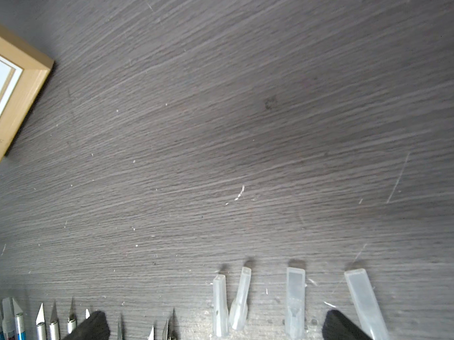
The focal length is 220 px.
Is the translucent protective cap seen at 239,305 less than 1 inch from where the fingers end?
No

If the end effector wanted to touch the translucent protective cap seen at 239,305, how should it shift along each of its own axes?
1.3 cm right / 5.6 cm down / 5.2 cm forward

